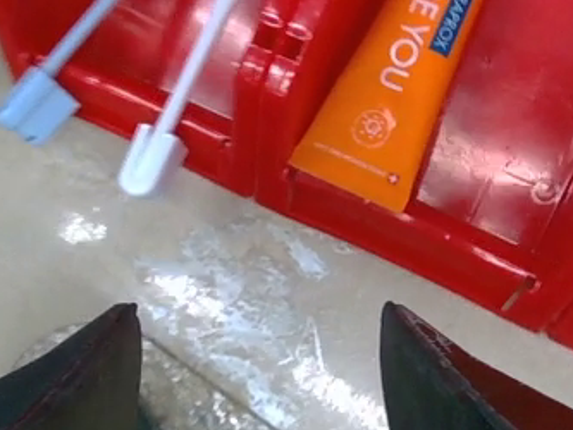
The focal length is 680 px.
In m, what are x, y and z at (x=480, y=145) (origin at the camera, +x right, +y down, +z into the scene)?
(0.079, -0.028, 0.280)

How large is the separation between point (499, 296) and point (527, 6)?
118 mm

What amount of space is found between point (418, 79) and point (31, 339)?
0.224 metres

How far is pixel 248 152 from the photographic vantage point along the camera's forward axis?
250mm

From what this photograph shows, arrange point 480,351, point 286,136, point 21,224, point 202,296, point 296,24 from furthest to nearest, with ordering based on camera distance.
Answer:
point 21,224 > point 202,296 > point 480,351 > point 286,136 > point 296,24

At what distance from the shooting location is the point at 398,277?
29.1cm

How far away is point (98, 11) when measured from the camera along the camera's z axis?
275mm

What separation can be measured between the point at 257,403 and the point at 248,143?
0.126 m

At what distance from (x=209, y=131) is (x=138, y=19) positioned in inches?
3.37

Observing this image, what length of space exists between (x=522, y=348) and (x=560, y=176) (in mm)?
72

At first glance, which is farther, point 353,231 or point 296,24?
point 353,231

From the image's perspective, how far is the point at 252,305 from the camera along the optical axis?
306 millimetres

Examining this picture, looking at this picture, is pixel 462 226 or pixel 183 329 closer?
pixel 462 226

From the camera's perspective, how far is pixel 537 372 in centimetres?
27.8

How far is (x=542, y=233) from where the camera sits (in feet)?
0.894

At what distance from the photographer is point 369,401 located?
0.294 meters

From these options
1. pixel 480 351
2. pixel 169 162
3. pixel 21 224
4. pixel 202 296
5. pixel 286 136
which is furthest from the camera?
pixel 21 224

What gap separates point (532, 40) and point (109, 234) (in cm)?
20.5

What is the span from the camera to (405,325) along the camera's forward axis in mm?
125

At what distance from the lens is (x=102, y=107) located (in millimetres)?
281

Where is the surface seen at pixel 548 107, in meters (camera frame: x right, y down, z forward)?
(0.104, -0.043, 0.274)

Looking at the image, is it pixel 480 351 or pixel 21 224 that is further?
pixel 21 224

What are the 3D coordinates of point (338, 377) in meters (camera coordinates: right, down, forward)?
(0.023, 0.072, 0.297)
